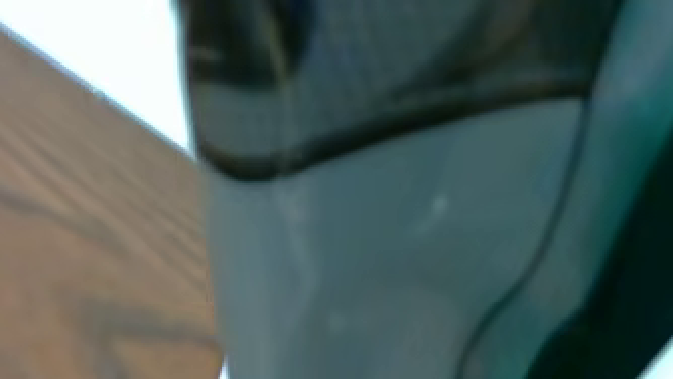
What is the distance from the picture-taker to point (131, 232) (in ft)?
1.140

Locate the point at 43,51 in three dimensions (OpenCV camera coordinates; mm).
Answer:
(-161, -76, 379)

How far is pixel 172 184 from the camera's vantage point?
0.367 m

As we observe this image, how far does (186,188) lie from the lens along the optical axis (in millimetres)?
368

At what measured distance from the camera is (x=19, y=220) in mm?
334

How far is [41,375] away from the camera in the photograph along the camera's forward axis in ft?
0.999

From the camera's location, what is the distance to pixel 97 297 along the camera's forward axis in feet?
1.075

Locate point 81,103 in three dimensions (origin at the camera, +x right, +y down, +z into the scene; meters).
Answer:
(-0.138, -0.047, 0.372)

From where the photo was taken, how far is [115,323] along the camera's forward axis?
1.065 ft

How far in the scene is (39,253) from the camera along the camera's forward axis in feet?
1.079

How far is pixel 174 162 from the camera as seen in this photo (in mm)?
373
